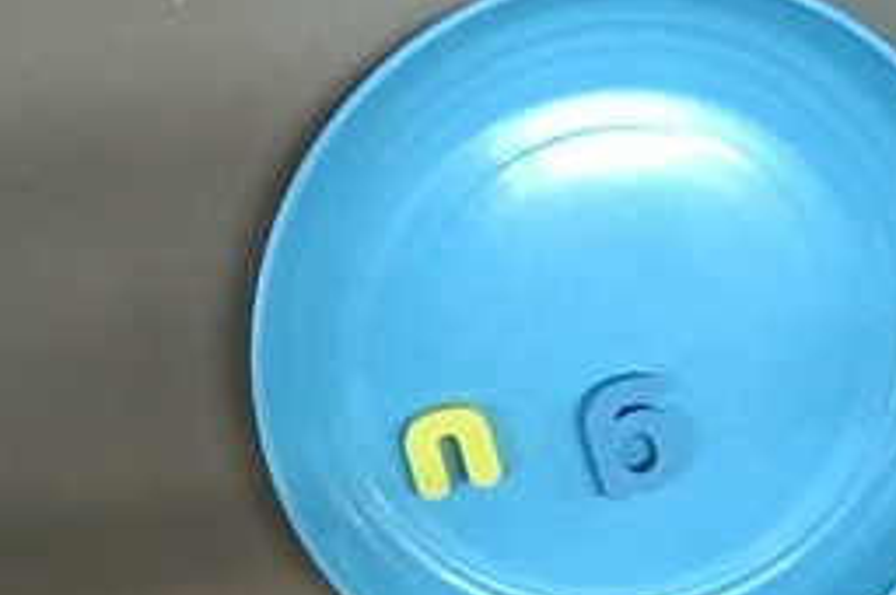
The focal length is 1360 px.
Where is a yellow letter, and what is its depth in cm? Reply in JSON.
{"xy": [449, 425], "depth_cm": 36.5}
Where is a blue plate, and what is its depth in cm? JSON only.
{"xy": [638, 299], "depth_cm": 36.4}
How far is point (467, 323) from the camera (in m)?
0.364
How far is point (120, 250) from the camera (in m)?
0.362
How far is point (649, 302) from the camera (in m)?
0.364
